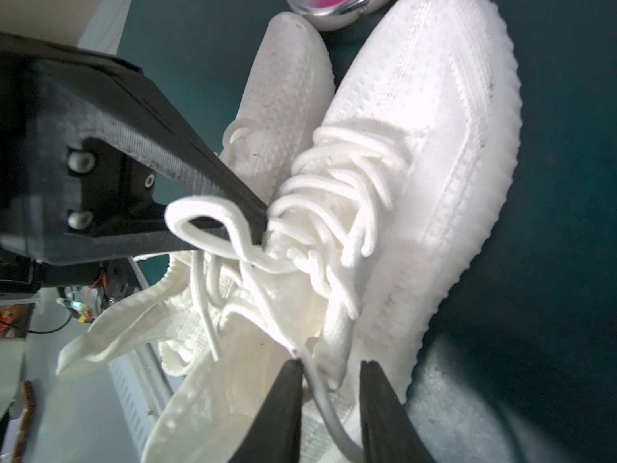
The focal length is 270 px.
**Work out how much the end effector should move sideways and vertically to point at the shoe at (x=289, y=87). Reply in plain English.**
Move the gripper 2.3 centimetres to the left and 8.6 centimetres up.

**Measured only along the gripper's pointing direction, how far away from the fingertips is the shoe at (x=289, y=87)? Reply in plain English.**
Roughly 12.5 centimetres.

